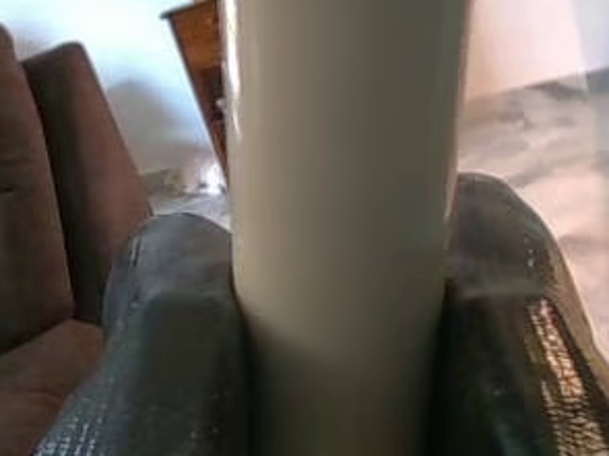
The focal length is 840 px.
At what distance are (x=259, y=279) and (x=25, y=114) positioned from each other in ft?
3.11

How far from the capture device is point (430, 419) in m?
0.08

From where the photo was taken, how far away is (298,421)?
0.258ft

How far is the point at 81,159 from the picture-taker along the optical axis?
1026 millimetres

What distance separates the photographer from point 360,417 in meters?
0.08

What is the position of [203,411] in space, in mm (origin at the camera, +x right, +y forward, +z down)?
(-8, 65, 14)

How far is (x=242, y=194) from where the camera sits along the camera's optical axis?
2.88 inches

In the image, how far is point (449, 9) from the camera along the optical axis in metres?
0.07

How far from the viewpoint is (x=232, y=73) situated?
0.07m

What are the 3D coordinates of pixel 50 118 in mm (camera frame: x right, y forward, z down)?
(-311, 1009, -134)

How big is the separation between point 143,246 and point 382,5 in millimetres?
51

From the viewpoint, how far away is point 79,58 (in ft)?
3.47

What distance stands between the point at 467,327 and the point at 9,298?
916 mm

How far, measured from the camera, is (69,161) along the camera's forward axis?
101.4cm

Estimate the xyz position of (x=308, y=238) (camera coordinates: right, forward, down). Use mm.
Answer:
(0, 70, 1)
